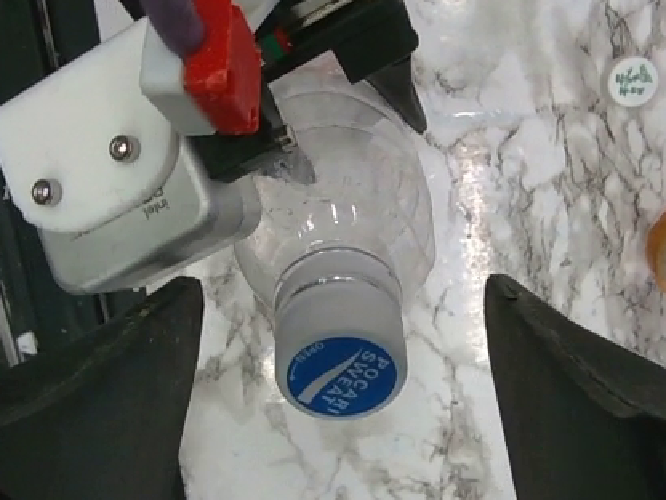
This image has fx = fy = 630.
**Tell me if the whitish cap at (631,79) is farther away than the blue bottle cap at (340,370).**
Yes.

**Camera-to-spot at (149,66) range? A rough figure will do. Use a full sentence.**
Looking through the camera, the spot at (149,66) is about 97 millimeters away.

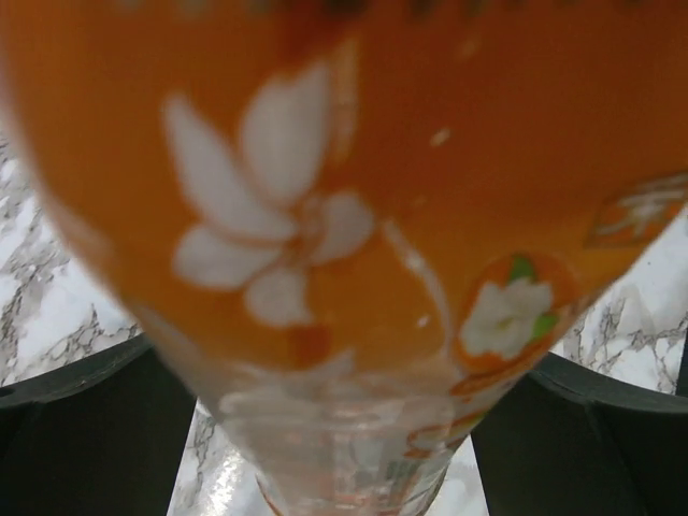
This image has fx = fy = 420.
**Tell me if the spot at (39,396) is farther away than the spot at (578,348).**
No.

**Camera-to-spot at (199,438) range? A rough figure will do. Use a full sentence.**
Looking through the camera, the spot at (199,438) is about 279 millimeters away.

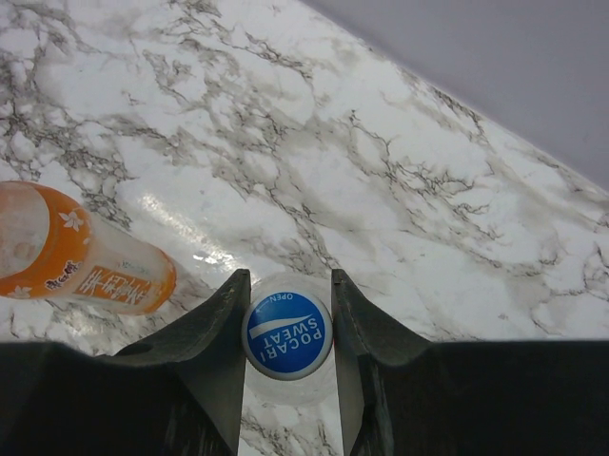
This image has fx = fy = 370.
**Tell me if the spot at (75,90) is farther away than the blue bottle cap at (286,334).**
Yes.

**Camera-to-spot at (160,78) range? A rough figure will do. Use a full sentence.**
Looking through the camera, the spot at (160,78) is about 425 millimeters away.

